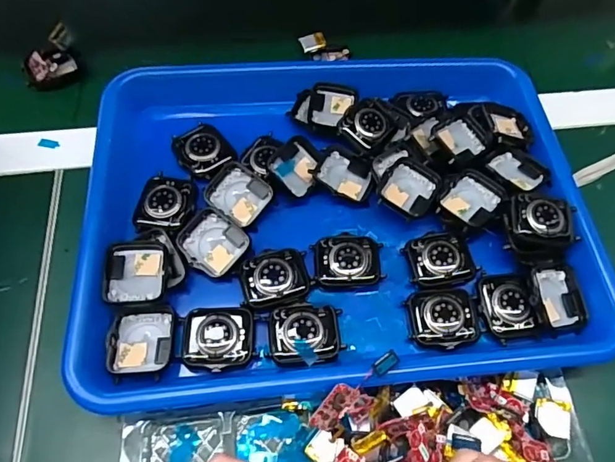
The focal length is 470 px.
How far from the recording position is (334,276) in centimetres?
30.3

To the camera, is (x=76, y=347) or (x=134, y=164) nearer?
(x=76, y=347)

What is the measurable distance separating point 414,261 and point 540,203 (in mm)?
91

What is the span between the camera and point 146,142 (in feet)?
1.217

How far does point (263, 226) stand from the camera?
12.83 inches

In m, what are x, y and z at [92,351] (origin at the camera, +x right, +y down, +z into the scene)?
(-0.121, 0.068, 0.270)

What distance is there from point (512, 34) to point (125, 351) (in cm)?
111.7

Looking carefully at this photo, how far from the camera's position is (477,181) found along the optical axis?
330mm

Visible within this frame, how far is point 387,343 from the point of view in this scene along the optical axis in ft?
0.960

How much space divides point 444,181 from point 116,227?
22.4 centimetres

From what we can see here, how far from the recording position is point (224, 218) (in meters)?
0.319

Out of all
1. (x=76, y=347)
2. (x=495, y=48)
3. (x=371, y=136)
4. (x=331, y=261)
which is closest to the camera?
(x=76, y=347)

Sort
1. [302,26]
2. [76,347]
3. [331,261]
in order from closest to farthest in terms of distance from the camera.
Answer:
[76,347]
[331,261]
[302,26]

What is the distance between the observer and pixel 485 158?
335 mm

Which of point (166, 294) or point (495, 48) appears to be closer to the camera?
point (166, 294)

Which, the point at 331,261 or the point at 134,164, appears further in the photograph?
the point at 134,164

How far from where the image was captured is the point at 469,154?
0.339 m

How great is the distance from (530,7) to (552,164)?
6.501ft

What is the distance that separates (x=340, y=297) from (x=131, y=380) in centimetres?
13.3

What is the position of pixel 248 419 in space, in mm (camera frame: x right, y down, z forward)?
(-35, 113, 285)

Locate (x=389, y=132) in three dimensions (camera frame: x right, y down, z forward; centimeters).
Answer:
(6.2, -7.4, 35.0)

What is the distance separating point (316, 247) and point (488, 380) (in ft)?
0.449

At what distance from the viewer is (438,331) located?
0.933ft
